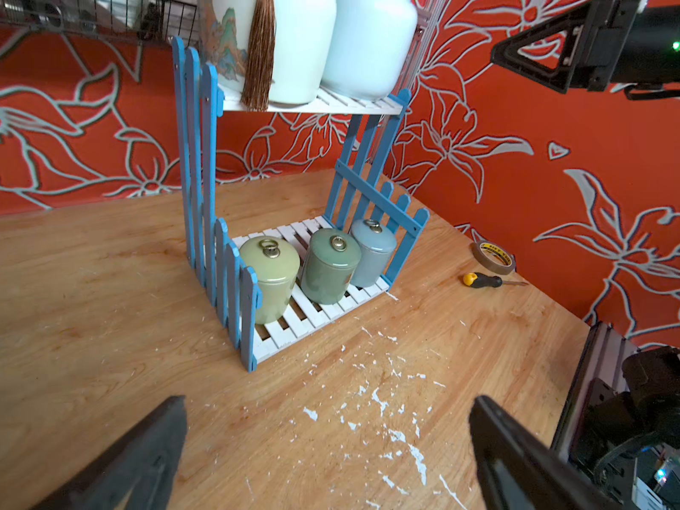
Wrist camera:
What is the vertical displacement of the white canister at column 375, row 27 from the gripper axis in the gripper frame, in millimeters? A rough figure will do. 146 mm up in the wrist view.
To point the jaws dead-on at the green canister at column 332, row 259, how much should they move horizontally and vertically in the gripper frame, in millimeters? The sideways and vertical offset from the gripper's axis to the green canister at column 332, row 259 is 12 mm to the right and 109 mm down.
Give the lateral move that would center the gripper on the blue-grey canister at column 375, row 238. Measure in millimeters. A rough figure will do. 81 mm to the right or so.
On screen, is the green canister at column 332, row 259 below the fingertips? No.
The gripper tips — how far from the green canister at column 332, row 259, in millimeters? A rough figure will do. Looks like 310 mm.
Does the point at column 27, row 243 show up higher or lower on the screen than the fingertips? The point at column 27, row 243 is higher in the 2D image.
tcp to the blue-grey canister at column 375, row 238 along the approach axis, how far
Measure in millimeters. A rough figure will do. 351 mm forward.
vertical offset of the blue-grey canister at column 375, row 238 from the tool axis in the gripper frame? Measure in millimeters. The up/down move of the end effector in its own frame that lines it up with the blue-grey canister at column 375, row 238 is 107 mm down.
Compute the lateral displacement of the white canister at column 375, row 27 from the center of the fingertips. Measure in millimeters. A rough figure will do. 54 mm to the right to line up with the white canister at column 375, row 27.
